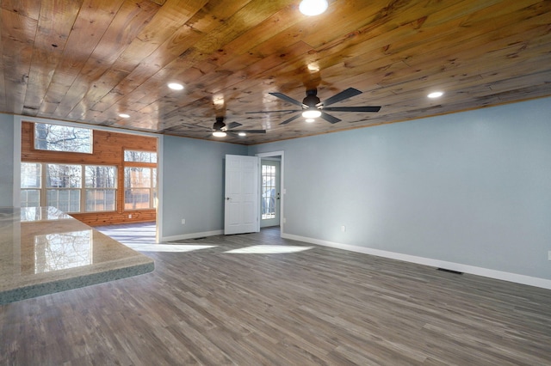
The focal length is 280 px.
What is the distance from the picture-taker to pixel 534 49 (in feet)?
7.39

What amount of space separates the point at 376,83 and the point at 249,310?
2.72 meters

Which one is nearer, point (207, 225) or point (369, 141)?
point (369, 141)

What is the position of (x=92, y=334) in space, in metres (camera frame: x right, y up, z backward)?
(-1.53, -1.27, -2.36)

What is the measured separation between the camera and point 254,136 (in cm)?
627

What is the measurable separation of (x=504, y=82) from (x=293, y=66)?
2.33 metres

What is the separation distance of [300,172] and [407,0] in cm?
478

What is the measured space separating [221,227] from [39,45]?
5285 mm

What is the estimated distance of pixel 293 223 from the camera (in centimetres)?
652

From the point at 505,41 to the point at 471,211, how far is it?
8.76ft

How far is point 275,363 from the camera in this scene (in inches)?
79.0

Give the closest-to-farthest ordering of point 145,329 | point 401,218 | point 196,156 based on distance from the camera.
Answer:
point 145,329
point 401,218
point 196,156

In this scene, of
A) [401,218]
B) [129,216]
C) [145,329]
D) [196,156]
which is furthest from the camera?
[129,216]

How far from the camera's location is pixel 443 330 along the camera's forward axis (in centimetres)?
248

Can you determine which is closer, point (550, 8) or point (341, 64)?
point (550, 8)

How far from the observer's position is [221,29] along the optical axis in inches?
78.2

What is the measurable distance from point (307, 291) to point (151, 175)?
7728 millimetres

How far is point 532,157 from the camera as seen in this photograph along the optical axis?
361 cm

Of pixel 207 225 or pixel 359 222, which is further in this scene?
pixel 207 225

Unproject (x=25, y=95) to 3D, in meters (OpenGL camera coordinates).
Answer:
(-3.10, 1.08, -3.48)

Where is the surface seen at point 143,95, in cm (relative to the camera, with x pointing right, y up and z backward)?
(-162, 107, -345)

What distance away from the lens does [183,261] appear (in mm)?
4551

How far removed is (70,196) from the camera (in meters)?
7.96
